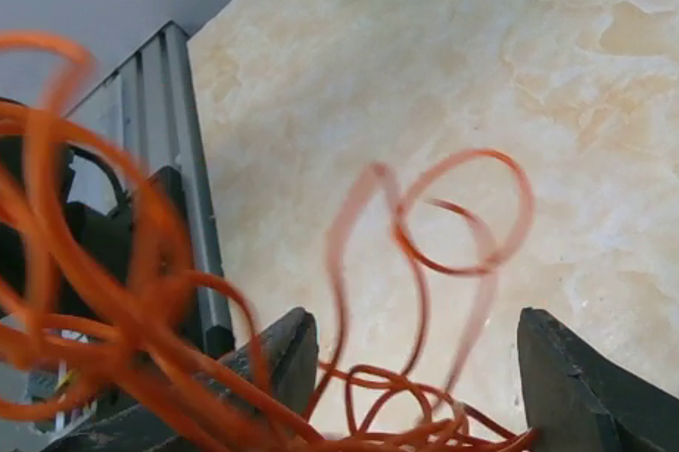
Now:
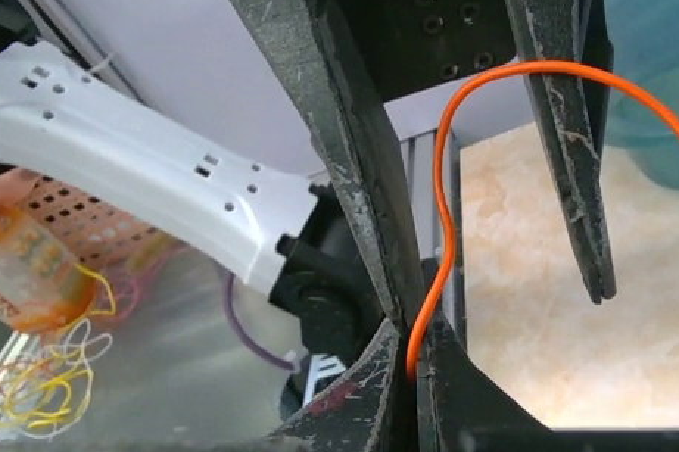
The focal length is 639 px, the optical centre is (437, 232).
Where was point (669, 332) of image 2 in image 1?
[427, 132]
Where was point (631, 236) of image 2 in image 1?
[370, 47]
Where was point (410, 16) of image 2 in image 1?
moved
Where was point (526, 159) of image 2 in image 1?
[254, 20]
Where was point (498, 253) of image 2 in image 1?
[238, 131]
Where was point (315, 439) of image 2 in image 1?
on the gripper
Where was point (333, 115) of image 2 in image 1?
moved
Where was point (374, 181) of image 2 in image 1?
moved
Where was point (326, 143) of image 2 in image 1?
moved
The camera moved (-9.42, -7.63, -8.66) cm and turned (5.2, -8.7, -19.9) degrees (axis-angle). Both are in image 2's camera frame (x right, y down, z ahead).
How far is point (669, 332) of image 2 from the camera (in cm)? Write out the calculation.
In image 1: (427, 132)
Lens distortion: small
With the camera's turn undone = (427, 132) rotated by (-5.2, 8.7, 19.9) degrees = (547, 208)
Disparity in y = 208 - 332 = -124 px
Pixels from centre = 208 - 232 = -24 px
Depth = (focal length * move down - pixels from centre * move ahead) / disparity = (639 * (-7.63) - (-24) * (-8.66)) / (-124) = (-4875.57 - 207.84) / (-124) = -5083.41 / (-124) = 41.0 cm
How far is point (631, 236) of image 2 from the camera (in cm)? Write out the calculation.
In image 1: (370, 47)
Lens distortion: small
With the camera's turn undone = (370, 47) rotated by (-5.2, 8.7, 19.9) degrees = (522, 112)
Disparity in y = 112 - 236 = -124 px
Pixels from centre = 112 - 232 = -120 px
Depth = (focal length * move down - pixels from centre * move ahead) / disparity = (639 * (-7.63) - (-120) * (-8.66)) / (-124) = (-4875.57 - 1039.2) / (-124) = -5914.77 / (-124) = 47.7 cm
